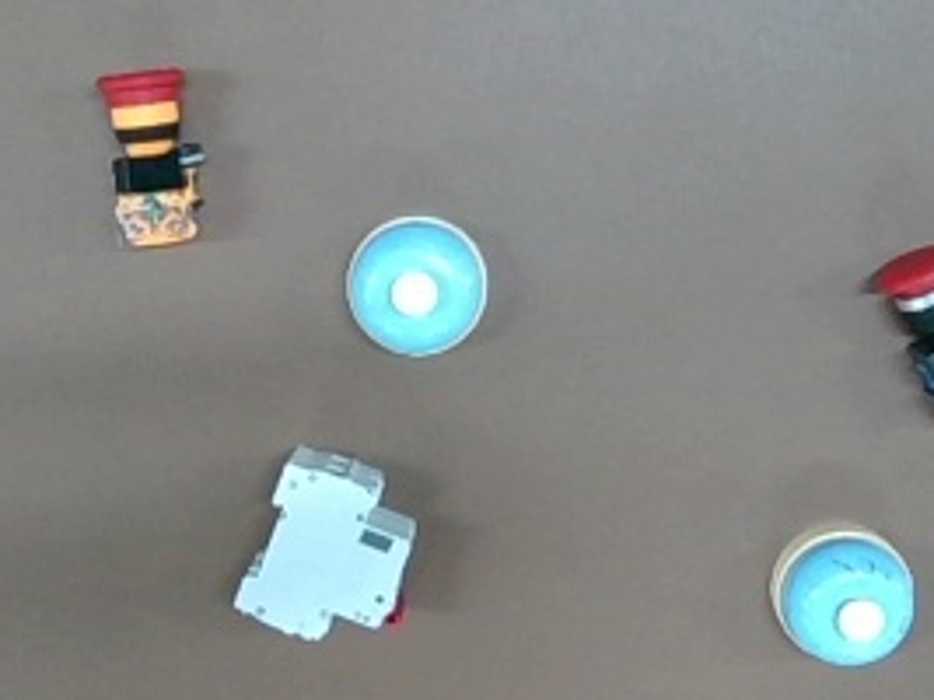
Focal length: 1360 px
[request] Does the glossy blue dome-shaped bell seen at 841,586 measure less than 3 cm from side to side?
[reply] No.
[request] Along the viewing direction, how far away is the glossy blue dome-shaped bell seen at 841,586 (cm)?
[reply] Roughly 60.9 cm.
